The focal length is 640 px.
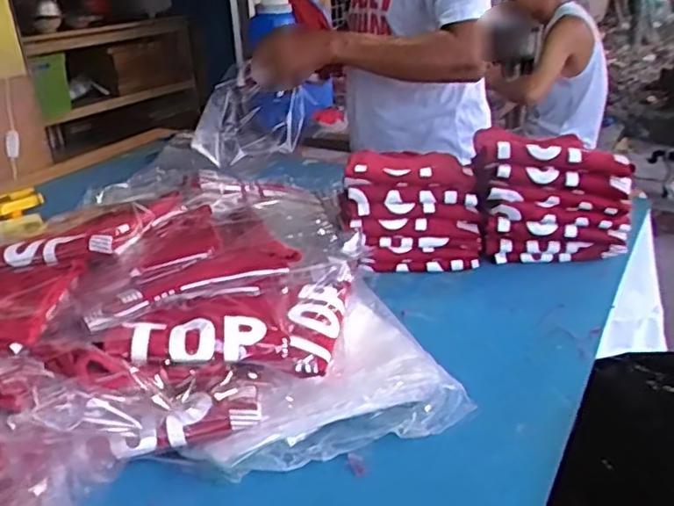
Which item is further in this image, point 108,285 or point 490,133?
point 490,133

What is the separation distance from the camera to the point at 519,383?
68.2 cm

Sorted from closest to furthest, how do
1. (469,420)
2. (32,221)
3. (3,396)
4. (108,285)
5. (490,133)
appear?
(3,396) → (469,420) → (108,285) → (490,133) → (32,221)

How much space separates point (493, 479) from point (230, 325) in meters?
0.299

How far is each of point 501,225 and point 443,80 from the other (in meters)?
0.449

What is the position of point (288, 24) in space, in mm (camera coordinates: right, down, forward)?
(-166, -779, 2167)

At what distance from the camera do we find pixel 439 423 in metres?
0.616

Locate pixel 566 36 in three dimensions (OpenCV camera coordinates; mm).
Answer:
(723, -681, 2004)

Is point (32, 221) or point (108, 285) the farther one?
point (32, 221)

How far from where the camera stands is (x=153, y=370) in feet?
2.028

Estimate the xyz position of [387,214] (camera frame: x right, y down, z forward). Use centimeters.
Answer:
(7.1, -5.4, 89.7)

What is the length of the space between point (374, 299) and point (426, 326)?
0.268 feet

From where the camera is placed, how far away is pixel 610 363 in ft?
2.470

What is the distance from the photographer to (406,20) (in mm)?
1220

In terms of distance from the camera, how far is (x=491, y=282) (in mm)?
877

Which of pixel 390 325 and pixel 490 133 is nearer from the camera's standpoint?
pixel 390 325

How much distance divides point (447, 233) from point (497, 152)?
0.428ft

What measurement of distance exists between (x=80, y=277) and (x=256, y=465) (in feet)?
1.023

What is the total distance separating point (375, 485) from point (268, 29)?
1.977 meters

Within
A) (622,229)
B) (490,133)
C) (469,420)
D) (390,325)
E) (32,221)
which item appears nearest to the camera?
(469,420)

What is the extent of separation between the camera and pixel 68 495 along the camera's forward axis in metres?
0.541

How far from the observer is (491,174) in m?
0.859

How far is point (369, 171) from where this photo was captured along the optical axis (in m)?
0.902
